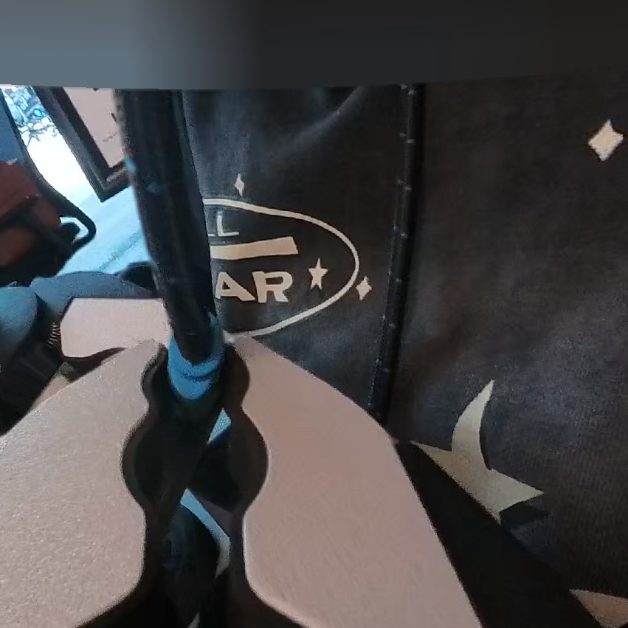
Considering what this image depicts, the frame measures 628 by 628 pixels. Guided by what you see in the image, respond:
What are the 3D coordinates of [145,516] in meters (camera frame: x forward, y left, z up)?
(0.075, 0.023, -0.028)

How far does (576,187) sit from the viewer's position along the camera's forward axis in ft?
0.512

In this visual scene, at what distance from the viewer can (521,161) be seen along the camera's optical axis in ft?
0.540

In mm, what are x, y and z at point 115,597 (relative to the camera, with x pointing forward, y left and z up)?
(63, 23, -34)

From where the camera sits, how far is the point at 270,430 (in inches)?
3.78

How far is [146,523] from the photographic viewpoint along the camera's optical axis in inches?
2.92

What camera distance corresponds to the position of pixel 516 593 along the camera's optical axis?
73 millimetres

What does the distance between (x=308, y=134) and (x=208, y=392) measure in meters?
0.117

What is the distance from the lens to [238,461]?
3.98 inches

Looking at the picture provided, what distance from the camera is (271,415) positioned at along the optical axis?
10.0cm

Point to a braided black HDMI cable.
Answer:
[165, 218]

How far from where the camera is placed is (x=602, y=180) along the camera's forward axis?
153 millimetres
